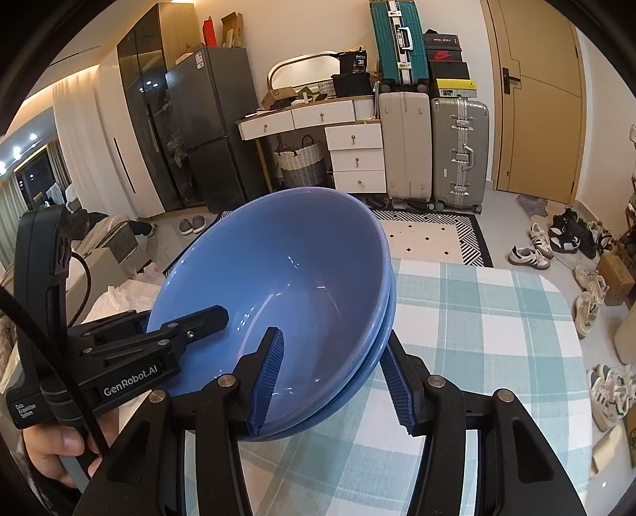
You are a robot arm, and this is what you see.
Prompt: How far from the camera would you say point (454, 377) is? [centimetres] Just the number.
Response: 29.5

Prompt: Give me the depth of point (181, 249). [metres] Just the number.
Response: 1.797

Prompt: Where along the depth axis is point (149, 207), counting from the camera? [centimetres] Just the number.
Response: 256.6

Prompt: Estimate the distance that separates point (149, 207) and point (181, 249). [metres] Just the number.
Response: 1.594

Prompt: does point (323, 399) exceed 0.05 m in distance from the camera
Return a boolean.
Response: True

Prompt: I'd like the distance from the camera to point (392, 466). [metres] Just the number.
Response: 0.220

